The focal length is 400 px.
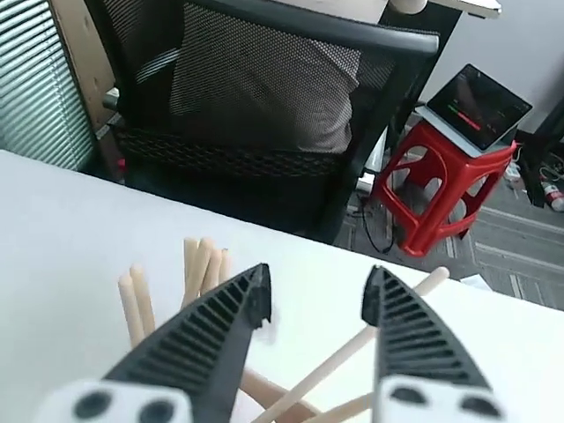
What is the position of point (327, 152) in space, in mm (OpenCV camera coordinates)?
(62, -99, 664)

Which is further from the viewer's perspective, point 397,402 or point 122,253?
point 122,253

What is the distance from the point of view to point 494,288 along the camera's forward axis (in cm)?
139.8

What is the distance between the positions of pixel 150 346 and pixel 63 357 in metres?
0.287

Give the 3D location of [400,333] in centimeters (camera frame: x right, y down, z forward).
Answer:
(2.7, 2.9, 9.6)

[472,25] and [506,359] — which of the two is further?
[472,25]

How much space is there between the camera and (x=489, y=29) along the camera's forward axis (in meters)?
1.684

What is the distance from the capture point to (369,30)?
41.1cm

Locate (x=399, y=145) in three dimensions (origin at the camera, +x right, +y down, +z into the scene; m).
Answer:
(0.376, -0.227, 1.369)

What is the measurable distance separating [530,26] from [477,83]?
0.729 metres

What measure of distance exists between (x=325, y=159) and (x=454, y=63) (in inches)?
56.74

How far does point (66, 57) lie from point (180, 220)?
0.845m

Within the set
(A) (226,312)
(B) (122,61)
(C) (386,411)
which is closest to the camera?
(C) (386,411)

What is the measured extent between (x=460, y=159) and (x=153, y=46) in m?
0.924

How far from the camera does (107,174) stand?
1318 millimetres

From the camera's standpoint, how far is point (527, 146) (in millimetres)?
1965

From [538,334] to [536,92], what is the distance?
1.785 metres

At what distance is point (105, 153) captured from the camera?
4.124 ft

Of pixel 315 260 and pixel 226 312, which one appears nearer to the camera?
pixel 226 312

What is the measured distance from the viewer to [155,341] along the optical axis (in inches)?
3.65

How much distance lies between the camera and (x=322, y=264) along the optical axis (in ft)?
1.407

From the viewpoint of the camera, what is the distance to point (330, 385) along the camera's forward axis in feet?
1.126

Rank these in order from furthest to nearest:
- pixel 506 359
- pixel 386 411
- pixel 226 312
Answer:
1. pixel 506 359
2. pixel 226 312
3. pixel 386 411
